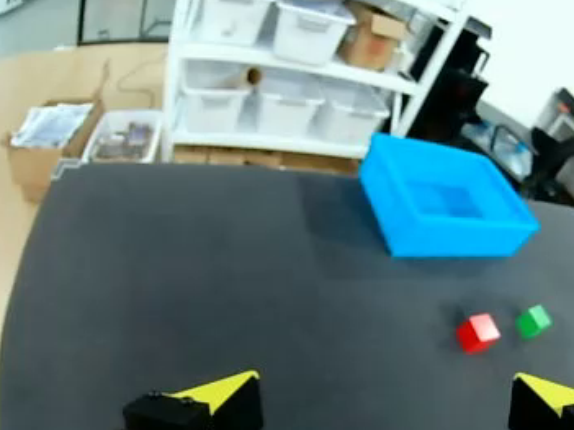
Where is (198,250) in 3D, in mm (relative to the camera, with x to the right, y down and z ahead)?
(-89, 33, 335)

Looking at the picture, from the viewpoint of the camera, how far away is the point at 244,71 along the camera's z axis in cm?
131.5

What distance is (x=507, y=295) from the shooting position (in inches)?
15.01

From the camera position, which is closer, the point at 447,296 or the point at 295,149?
the point at 447,296

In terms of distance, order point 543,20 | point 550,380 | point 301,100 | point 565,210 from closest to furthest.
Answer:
1. point 550,380
2. point 565,210
3. point 301,100
4. point 543,20

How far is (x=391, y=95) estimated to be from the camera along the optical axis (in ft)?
5.784

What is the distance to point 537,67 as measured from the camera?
185.6cm

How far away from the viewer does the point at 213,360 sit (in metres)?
0.258

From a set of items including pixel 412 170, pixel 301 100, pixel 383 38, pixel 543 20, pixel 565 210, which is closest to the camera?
pixel 412 170

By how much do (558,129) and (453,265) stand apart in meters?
2.813

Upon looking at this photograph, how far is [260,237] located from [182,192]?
110 millimetres

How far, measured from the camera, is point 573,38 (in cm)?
163.1

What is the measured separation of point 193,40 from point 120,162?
3.569ft

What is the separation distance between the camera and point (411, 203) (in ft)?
1.166

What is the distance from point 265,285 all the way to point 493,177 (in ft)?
1.319

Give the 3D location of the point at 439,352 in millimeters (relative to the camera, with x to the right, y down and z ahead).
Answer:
(148, 138, 301)

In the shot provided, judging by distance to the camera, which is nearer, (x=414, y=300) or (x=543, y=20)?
(x=414, y=300)

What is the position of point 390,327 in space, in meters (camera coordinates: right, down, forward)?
(0.098, 0.111, 0.315)

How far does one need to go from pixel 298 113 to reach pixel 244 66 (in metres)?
0.336

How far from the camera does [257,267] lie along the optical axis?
336mm

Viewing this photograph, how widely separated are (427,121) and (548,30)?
4.193ft

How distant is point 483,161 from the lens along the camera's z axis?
1.647 ft

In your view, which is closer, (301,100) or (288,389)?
(288,389)
